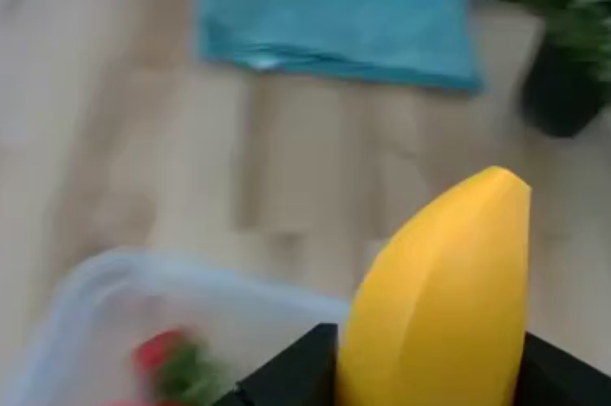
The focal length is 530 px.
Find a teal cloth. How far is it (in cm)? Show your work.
Location: (301, 20)
Opposite edges: (199, 7), (469, 35)
Span in the image = √((469 − 199)² + (35 − 7)²) = 271 px
Physical span ≈ 23.4 cm
Depth = focal length × physical span / span in the image = 530 × 23.4 / 271 = 45.8 cm
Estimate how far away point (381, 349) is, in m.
0.086
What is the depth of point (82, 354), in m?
0.282
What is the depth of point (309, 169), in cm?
37.6
